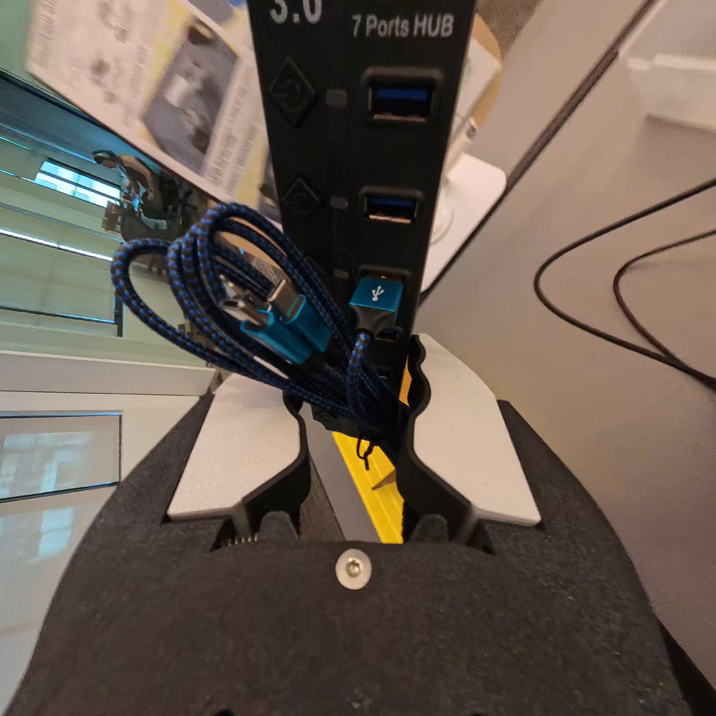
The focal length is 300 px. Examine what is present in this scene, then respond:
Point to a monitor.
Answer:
(81, 184)

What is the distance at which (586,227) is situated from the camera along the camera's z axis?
376 millimetres

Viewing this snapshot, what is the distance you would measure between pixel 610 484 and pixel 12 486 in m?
3.298

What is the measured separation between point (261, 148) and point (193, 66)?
0.089 m

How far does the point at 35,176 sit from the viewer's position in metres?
4.725

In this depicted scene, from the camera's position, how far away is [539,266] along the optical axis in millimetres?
410

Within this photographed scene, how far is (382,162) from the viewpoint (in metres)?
0.077

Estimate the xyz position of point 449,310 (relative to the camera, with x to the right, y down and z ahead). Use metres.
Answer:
(0.151, -0.079, 0.498)

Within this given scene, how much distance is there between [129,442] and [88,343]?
1.015 metres

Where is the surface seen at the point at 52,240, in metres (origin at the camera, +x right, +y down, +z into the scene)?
(-4.157, -1.593, 4.081)

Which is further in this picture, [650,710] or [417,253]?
[417,253]

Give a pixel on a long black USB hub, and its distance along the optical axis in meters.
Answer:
(348, 155), 0.078 meters

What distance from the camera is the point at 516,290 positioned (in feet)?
1.397

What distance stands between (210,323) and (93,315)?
4.700 metres

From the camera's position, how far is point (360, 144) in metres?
0.076

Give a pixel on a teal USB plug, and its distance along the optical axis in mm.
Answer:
[374, 296], 90 mm

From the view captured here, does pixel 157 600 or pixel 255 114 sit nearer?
pixel 157 600

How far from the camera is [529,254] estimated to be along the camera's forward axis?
420 millimetres

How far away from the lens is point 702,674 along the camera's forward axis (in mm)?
270

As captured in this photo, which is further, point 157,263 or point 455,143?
point 157,263
